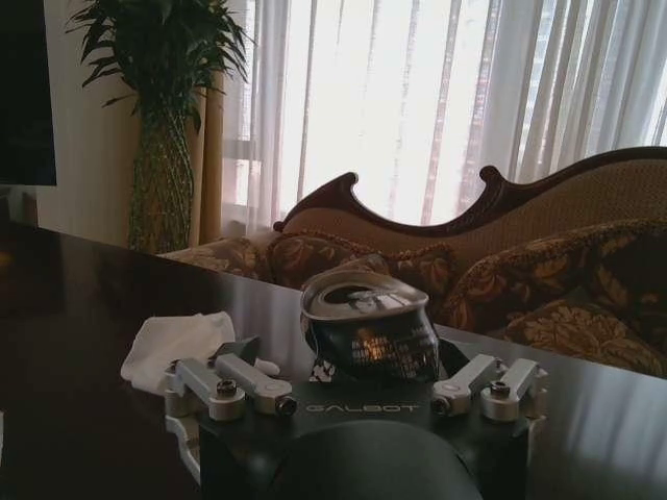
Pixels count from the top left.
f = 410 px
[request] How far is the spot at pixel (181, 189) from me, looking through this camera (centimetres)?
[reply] The spot at pixel (181, 189) sits about 201.5 centimetres away.
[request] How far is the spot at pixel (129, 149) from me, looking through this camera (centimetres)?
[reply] The spot at pixel (129, 149) sits about 264.9 centimetres away.
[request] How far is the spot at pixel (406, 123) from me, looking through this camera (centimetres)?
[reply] The spot at pixel (406, 123) sits about 212.9 centimetres away.
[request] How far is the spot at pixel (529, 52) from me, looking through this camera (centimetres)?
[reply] The spot at pixel (529, 52) sits about 185.9 centimetres away.
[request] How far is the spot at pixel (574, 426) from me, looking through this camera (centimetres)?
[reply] The spot at pixel (574, 426) sits about 24.8 centimetres away.
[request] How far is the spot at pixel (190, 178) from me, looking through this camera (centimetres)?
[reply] The spot at pixel (190, 178) sits about 202.0 centimetres away.
